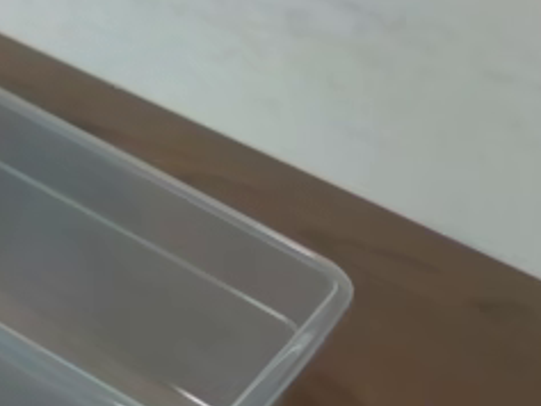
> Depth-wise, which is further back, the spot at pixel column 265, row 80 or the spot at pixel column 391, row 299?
The spot at pixel column 265, row 80 sits farther back.
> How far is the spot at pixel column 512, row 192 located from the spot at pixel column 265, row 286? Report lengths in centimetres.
Roughly 33.8 centimeters.
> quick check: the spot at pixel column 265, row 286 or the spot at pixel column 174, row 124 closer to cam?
That's the spot at pixel column 265, row 286.
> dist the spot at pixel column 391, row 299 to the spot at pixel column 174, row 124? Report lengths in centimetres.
Approximately 26.0 centimeters.
